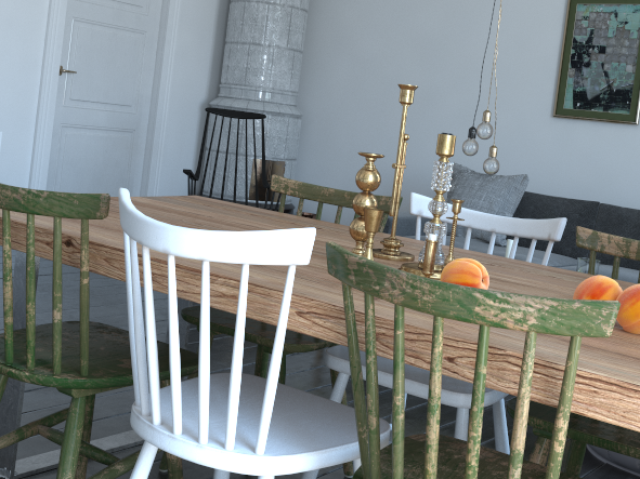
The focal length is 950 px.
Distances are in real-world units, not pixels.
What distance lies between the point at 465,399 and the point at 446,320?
676 millimetres

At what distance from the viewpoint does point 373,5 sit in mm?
7058

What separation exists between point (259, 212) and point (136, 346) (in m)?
1.16

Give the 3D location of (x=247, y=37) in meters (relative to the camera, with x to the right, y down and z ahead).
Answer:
(-0.54, -1.50, 6.97)

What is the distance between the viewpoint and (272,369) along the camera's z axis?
1.60 meters

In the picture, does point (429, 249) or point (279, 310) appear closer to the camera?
point (279, 310)

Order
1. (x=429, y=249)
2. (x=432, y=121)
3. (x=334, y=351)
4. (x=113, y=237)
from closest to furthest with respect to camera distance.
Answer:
1. (x=429, y=249)
2. (x=113, y=237)
3. (x=334, y=351)
4. (x=432, y=121)

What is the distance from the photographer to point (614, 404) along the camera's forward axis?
1320 millimetres

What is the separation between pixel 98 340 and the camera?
2.25 meters

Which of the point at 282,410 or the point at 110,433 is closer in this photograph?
the point at 282,410

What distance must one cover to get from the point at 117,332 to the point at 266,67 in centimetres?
489

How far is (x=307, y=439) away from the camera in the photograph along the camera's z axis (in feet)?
5.77

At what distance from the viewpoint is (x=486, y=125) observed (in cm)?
425

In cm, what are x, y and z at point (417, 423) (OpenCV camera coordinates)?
(34, 64, 342)

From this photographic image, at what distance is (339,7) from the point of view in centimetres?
723

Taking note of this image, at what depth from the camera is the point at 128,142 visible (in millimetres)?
6845

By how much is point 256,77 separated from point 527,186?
2.13 meters

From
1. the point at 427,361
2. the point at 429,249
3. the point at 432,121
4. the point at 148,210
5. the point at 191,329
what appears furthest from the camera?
the point at 432,121

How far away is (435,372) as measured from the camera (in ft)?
4.52

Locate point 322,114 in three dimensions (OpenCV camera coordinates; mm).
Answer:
(17, -977, 7361)

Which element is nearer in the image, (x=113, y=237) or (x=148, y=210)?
(x=113, y=237)

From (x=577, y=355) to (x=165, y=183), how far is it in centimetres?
606

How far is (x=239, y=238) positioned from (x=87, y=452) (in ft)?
2.84
